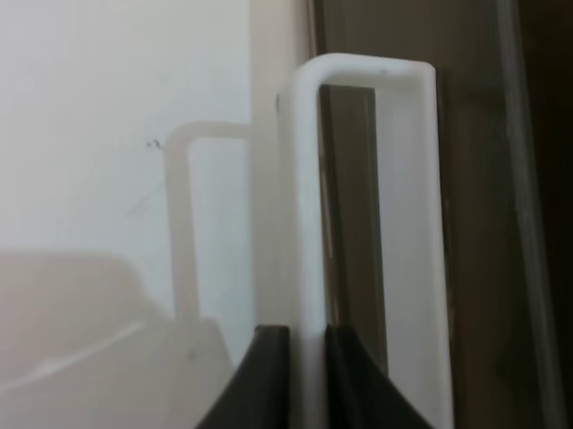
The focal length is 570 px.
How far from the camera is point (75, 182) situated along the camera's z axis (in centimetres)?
14.2

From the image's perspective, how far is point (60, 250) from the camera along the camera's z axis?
0.458 ft

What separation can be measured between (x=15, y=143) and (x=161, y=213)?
38 mm

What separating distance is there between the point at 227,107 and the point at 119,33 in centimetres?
3.4

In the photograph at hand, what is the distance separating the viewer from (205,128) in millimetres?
158

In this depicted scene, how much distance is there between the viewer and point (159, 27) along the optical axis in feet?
0.505

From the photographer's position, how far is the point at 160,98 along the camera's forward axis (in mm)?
153

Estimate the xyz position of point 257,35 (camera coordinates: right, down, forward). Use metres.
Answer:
(-0.008, -0.052, 0.167)

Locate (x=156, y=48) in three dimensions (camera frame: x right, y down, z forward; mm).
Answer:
(-35, -44, 153)

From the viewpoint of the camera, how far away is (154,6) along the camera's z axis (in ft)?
0.503

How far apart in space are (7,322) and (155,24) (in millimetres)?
84

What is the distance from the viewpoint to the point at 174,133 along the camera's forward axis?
154 mm

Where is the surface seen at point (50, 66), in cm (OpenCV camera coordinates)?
(-5.8, -3.6, 14.1)

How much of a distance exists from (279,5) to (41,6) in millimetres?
66

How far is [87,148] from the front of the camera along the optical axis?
14.4cm

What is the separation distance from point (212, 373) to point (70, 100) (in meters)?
0.080

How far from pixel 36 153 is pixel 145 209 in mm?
29

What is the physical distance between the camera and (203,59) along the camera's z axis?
0.159 meters
